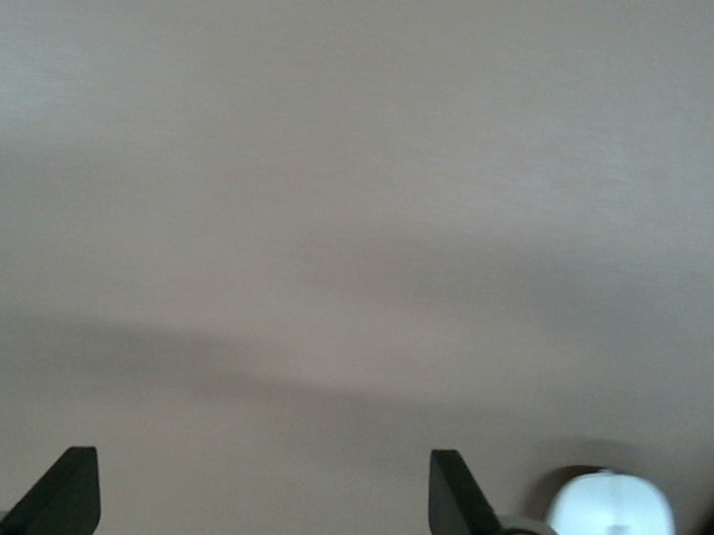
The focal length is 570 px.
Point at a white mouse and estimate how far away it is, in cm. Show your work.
Location: (607, 513)
Endpoints: (557, 532), (669, 506)
Size in the image = sqrt((669 - 557)^2 + (532 - 506)^2) = 115 px
Actual size ≈ 5.4 cm
Distance from the camera = focal length * actual size / size in the image = 570 * 5.4 / 115 = 26.8 cm
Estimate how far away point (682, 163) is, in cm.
24.7
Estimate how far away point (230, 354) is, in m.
0.256
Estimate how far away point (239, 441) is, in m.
0.262
